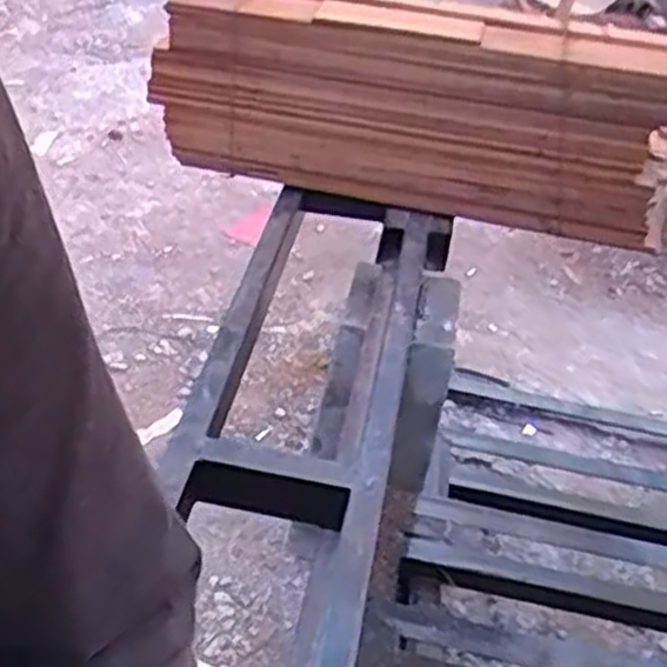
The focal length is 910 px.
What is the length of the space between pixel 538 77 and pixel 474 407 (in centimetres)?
94.6

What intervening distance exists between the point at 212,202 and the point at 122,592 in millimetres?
2295

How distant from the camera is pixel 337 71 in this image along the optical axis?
3.711ft

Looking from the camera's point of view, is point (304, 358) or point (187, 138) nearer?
point (187, 138)

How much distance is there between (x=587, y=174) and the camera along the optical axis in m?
1.126

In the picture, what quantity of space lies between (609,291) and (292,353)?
1.039 metres

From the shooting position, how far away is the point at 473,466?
1788 millimetres

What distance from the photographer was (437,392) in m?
1.306

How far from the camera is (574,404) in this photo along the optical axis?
6.547ft

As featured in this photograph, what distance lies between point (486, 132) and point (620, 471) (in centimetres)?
79.8

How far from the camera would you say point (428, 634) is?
97.2cm

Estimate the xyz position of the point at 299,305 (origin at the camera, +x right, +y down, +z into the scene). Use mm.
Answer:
(-82, -67, 2152)

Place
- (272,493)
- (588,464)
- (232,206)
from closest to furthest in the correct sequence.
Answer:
(272,493)
(588,464)
(232,206)

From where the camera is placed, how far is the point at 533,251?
104.81 inches

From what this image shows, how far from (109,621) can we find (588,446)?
1743mm

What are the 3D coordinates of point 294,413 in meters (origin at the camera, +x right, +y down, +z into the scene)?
(-0.079, 0.161, 1.820)

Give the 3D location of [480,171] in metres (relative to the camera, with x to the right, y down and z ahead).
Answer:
(0.183, -0.203, 1.155)

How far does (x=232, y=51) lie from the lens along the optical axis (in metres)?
1.106

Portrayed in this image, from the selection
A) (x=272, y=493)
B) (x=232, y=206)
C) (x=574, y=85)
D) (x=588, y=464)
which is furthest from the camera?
(x=232, y=206)

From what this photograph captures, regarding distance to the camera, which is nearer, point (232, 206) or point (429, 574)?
point (429, 574)

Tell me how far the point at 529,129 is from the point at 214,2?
1.353 feet

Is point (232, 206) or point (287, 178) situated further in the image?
point (232, 206)

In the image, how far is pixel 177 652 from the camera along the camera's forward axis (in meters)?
0.345
